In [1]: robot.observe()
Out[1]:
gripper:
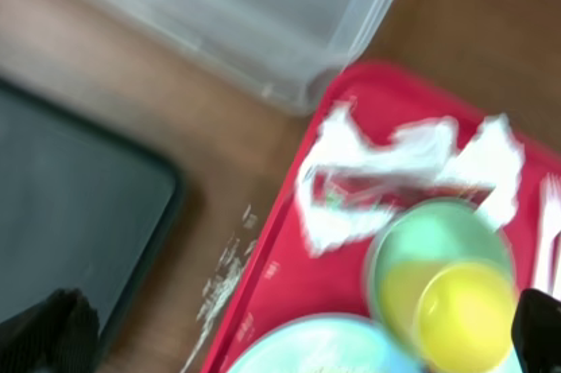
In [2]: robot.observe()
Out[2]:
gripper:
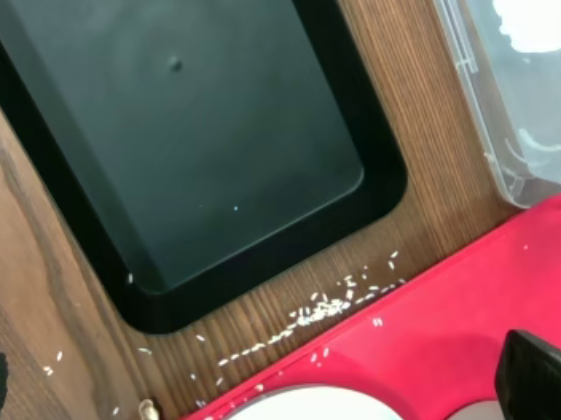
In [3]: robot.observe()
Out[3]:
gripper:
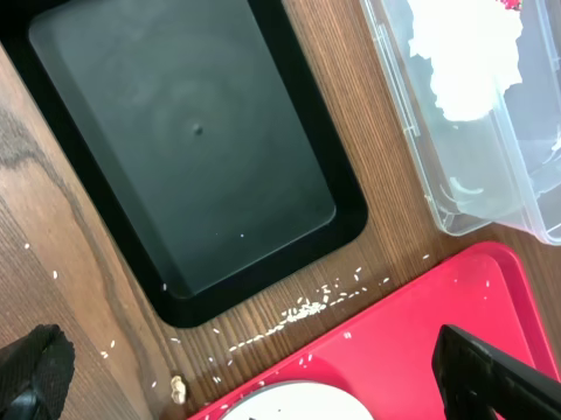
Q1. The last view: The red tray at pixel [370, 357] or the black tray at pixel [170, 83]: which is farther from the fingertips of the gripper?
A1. red tray

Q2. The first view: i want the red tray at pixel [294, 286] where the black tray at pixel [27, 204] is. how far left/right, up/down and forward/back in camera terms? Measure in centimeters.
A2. 18.6 left, 6.8 up and 4.0 back

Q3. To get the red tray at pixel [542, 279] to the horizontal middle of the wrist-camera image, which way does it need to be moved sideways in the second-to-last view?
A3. left

